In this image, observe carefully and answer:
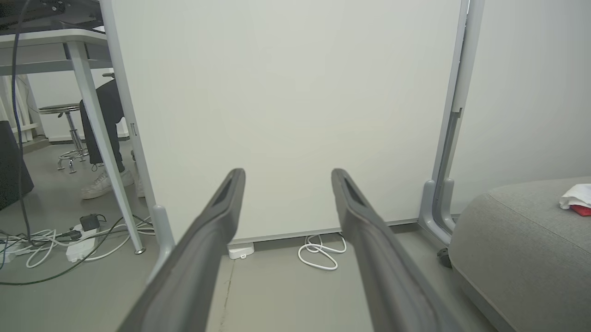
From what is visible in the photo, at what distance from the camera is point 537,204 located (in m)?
0.458

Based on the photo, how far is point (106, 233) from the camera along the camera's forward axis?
0.942 m

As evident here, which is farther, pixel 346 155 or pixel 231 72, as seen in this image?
pixel 346 155

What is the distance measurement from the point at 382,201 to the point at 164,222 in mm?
768

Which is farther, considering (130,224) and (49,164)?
(49,164)

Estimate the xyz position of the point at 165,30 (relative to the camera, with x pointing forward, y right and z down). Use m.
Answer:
(0.568, -0.336, -0.332)

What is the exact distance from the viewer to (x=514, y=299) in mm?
433

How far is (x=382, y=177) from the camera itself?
0.802 metres

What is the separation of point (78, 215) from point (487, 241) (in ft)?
5.709

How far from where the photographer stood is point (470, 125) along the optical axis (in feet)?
2.542

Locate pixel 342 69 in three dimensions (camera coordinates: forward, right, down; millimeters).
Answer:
(658, 137, -263)

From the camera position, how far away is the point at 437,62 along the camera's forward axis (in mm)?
686

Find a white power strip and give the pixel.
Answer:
[80,245]

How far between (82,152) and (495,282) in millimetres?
2997

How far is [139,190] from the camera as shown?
1335 mm

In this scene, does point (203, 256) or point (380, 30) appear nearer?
point (203, 256)

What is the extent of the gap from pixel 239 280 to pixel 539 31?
1274 millimetres

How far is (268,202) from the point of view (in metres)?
0.775
